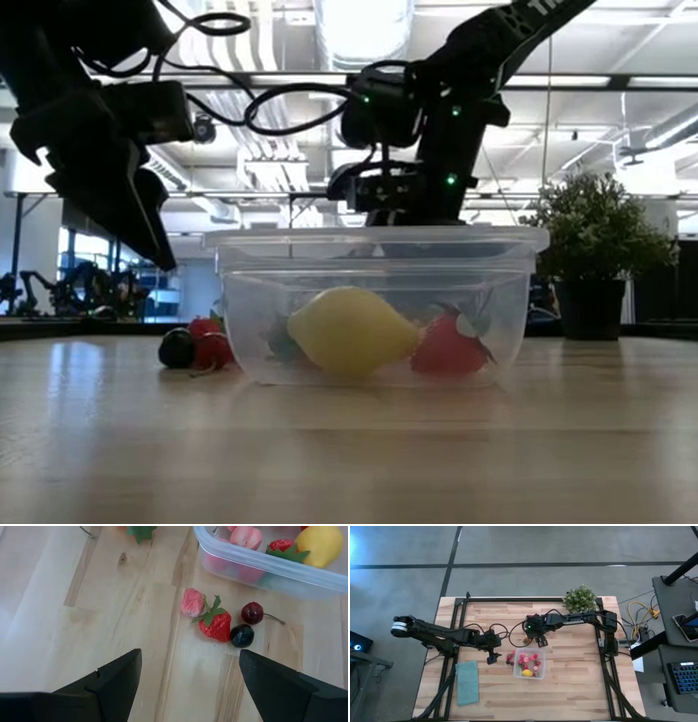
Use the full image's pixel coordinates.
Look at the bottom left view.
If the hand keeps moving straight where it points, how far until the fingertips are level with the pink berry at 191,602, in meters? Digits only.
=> 0.077
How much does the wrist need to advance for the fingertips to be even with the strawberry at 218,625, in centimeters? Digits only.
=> 5.8
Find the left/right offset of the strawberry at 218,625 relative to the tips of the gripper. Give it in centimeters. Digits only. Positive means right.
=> +2.9
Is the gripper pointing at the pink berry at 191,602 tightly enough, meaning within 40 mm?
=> yes
